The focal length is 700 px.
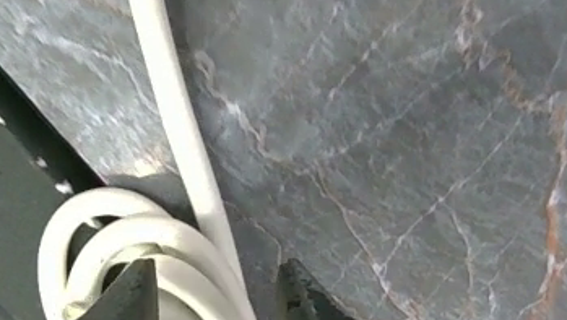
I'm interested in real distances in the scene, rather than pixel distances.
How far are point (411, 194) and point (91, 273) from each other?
0.08m

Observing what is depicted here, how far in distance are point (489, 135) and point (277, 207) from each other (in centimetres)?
5.3

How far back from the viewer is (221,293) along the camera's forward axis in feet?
0.55

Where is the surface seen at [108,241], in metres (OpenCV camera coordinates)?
(-0.043, 0.020, 0.166)

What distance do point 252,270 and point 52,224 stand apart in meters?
0.05

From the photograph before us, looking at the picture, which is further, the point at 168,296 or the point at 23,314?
the point at 23,314

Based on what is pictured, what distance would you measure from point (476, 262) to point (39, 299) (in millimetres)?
115

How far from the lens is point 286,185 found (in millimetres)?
173

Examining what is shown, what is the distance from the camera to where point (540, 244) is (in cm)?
17.9

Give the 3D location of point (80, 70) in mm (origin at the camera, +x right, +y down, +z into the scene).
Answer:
(-47, -21, 161)

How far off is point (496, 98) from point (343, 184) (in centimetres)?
4.0

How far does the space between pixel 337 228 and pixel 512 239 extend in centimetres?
4.3

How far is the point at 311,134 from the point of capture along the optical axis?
0.550ft

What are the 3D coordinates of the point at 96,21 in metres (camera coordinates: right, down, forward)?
(-0.042, -0.031, 0.157)

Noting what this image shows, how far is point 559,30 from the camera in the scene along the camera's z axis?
0.523 ft

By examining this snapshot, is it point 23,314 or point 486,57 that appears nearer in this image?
point 486,57

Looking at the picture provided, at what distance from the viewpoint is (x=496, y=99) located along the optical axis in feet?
0.54

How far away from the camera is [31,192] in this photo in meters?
0.17

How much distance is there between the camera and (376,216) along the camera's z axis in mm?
176

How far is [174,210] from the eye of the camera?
175mm
